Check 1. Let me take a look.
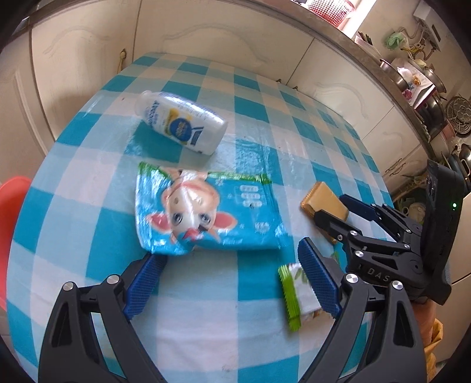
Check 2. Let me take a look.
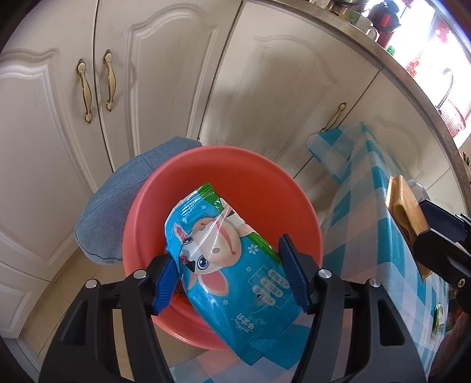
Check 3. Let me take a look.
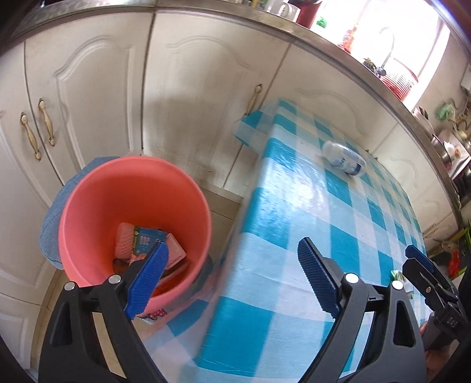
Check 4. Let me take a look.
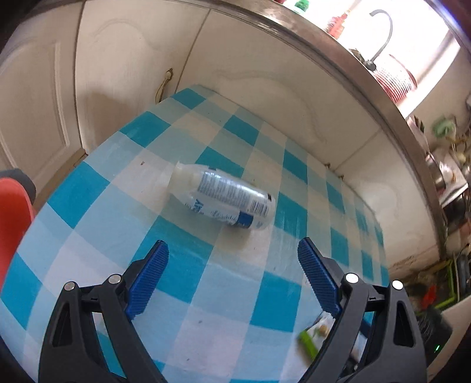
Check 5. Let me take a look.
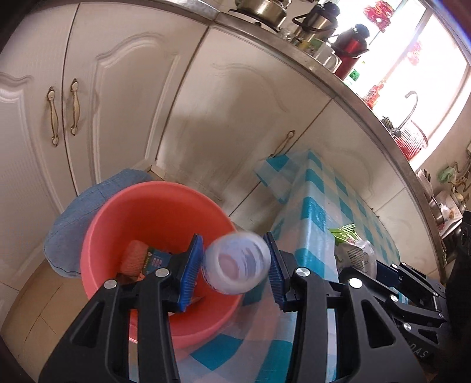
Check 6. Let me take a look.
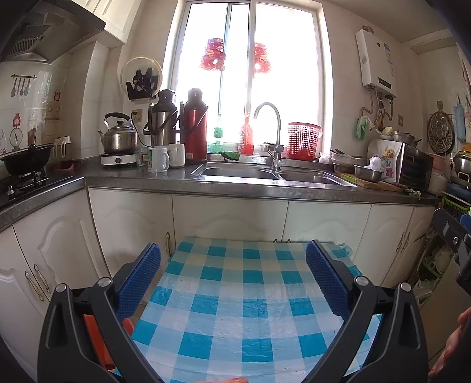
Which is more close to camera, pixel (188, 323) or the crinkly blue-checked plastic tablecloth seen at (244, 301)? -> Pixel (188, 323)
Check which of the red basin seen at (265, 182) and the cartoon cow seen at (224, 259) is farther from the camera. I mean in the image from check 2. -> The red basin
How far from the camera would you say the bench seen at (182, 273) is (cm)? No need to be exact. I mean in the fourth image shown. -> 13 cm
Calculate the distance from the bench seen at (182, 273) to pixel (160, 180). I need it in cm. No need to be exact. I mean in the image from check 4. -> 9 cm
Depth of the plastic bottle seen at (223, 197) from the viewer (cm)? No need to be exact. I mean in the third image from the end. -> 14 cm
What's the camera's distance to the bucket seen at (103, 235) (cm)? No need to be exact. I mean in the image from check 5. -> 19 cm
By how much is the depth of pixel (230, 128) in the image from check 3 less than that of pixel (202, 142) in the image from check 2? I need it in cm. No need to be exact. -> 19 cm
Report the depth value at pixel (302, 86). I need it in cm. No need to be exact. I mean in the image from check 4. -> 27 cm
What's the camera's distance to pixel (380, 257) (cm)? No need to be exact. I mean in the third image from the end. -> 30 cm
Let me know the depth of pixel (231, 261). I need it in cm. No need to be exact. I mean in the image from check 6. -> 52 cm
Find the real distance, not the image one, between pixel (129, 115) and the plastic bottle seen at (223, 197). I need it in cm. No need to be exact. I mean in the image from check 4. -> 45 cm
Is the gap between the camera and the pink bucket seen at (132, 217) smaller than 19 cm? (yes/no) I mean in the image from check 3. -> No
